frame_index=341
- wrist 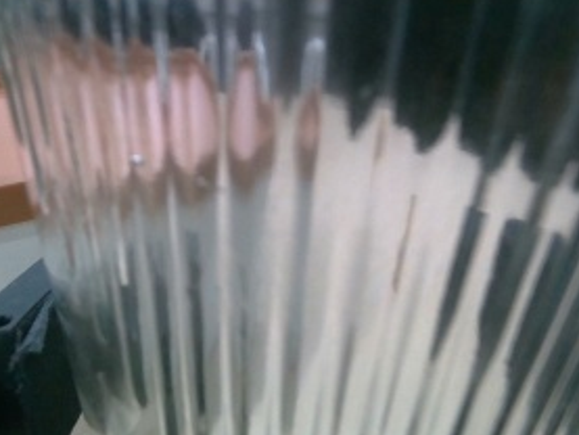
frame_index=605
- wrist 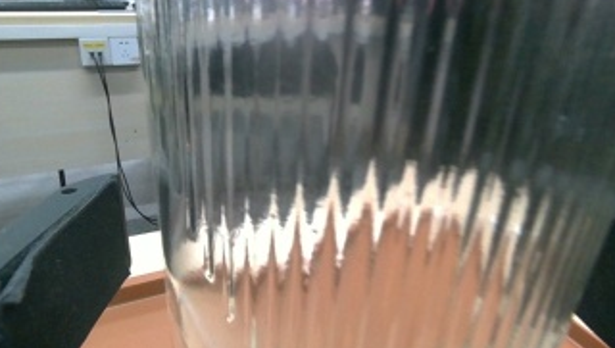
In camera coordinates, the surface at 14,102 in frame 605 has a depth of 1165 mm.
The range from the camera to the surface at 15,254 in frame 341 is 132 mm.
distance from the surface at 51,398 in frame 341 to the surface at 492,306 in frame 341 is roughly 67 mm
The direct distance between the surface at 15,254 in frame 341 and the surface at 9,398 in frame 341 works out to 80 mm.
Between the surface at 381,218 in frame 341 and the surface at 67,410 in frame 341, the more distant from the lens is the surface at 67,410 in frame 341.
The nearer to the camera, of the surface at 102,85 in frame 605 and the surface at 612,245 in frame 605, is the surface at 612,245 in frame 605.
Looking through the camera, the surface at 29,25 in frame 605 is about 1095 mm away.
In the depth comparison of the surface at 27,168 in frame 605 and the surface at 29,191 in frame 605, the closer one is the surface at 27,168 in frame 605.
